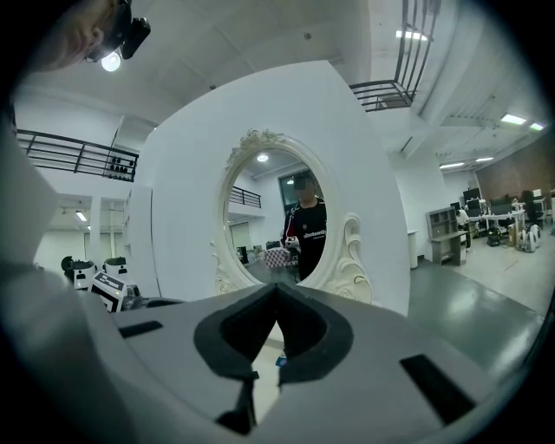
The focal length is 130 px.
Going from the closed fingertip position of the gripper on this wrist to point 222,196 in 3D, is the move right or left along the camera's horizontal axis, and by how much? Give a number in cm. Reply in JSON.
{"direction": "left", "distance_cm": 25.2}

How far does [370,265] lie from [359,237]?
0.367ft

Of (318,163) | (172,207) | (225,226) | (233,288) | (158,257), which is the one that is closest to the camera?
(318,163)

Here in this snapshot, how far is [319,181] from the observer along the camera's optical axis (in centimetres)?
39.5

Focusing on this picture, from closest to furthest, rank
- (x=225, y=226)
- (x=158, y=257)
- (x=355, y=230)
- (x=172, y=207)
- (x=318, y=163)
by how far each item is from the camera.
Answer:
1. (x=355, y=230)
2. (x=318, y=163)
3. (x=225, y=226)
4. (x=172, y=207)
5. (x=158, y=257)

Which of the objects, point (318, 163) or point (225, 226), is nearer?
point (318, 163)

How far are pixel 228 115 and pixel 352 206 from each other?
2.624 ft

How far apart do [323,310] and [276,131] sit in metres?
0.585

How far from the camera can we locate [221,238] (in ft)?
1.889

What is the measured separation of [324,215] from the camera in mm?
394

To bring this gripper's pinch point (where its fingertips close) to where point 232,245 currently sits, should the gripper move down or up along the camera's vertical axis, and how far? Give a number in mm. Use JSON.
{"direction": "down", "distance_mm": 64}

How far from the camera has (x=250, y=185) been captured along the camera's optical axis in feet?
1.790

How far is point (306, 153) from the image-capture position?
40.4cm

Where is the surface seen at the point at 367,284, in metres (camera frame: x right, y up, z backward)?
(0.262, -0.188, -0.318)

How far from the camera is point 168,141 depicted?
1.013m

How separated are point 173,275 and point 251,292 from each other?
1060mm

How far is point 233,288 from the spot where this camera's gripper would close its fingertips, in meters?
0.521

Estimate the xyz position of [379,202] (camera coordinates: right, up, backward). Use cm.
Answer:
(31.8, 5.7, -34.9)

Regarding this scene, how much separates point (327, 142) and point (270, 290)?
1.606 ft

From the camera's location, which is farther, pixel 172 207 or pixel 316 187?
pixel 172 207

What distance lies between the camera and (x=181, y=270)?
2.361ft

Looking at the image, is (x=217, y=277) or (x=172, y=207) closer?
(x=217, y=277)

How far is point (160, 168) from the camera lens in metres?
0.994

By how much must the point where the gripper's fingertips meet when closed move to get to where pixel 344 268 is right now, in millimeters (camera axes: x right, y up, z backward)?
(204, -88, -243)

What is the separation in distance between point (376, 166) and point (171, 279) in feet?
4.525

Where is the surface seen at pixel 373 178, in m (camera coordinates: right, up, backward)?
(0.306, 0.137, -0.356)

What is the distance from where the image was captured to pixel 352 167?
1.242 feet
